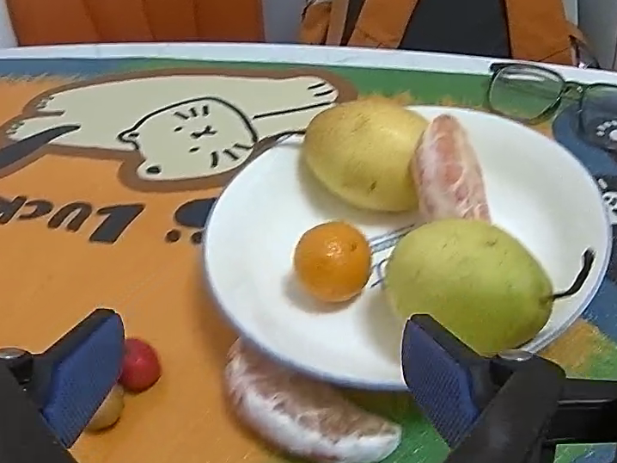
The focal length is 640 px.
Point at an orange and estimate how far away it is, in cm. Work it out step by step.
Position in the image: (333, 251)
Edges: (332, 221), (332, 302)
Span in the image = 302 - 221 = 81 px
Actual span ≈ 3.9 cm
Depth = focal length × actual span / span in the image = 640 × 3.9 / 81 = 30.8 cm
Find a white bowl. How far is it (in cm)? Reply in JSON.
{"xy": [543, 196], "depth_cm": 32.3}
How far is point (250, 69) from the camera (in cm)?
57.3
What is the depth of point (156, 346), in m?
0.325
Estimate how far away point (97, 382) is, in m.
0.116
